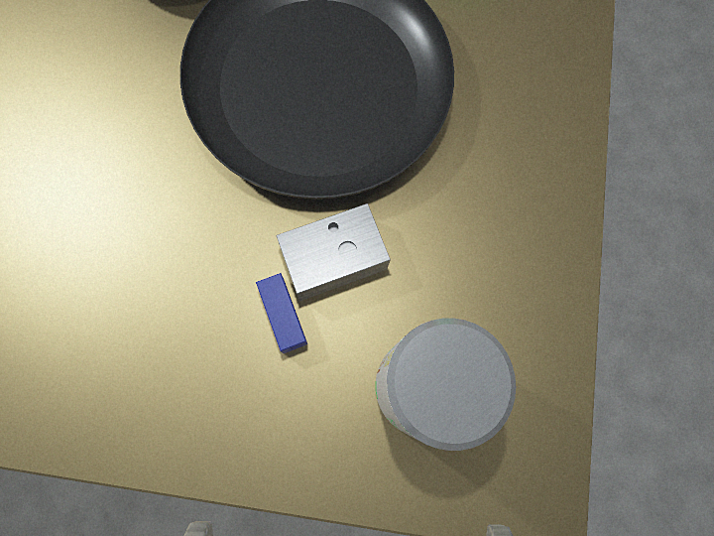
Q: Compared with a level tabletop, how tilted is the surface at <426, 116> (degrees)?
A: Around 30°
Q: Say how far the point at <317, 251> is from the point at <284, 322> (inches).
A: Around 2 in
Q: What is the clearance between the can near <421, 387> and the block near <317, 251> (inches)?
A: Around 2 in
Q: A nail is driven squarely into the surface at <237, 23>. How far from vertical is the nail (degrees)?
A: Around 25°
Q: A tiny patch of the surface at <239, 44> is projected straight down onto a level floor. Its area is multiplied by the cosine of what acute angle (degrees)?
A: Around 1°
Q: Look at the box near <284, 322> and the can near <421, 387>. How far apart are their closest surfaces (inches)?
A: Around 2 in
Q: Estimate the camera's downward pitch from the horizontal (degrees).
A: Around 76°
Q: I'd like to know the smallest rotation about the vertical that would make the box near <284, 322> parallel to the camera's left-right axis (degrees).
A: Around 69°
